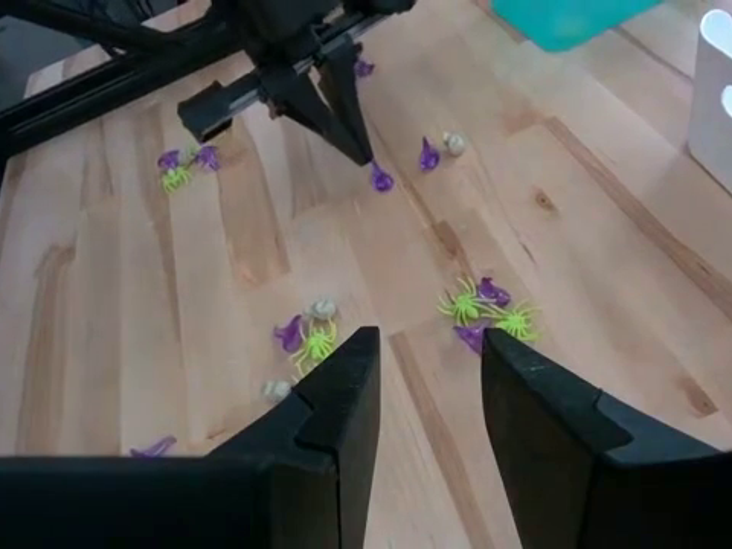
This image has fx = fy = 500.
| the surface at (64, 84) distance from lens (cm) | 59 |
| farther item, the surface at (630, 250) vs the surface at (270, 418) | surface at (630, 250) |
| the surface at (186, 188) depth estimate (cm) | 44 |
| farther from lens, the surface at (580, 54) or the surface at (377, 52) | surface at (377, 52) |
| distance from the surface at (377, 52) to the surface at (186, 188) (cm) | 22 |
